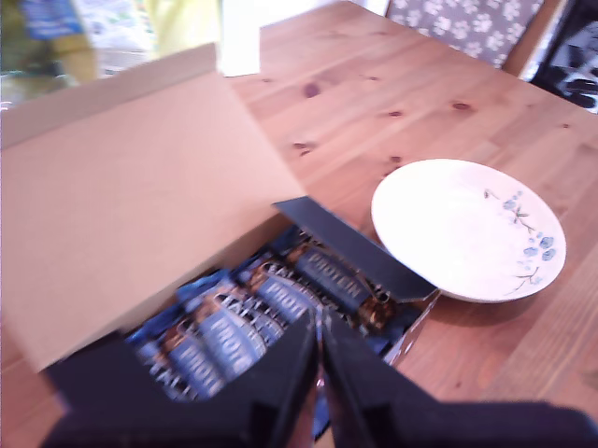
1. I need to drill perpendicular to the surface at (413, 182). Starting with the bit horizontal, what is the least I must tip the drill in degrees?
40
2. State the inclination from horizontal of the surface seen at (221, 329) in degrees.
1
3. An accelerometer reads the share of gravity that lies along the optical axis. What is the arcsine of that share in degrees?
48
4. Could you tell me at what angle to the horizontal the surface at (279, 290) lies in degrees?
4
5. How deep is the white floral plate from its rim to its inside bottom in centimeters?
2.9
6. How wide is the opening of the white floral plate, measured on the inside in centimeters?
18.2
